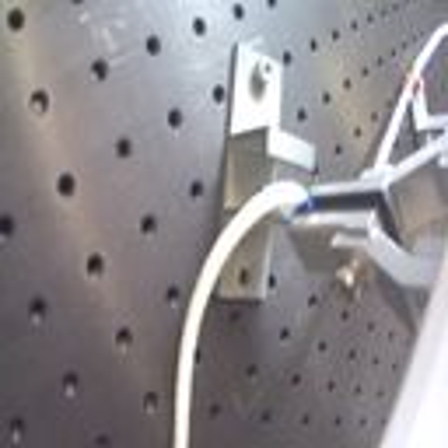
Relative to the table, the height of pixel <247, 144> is 15 millimetres.
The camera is 132 millimetres above the table.
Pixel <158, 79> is 0 millimetres above the table.
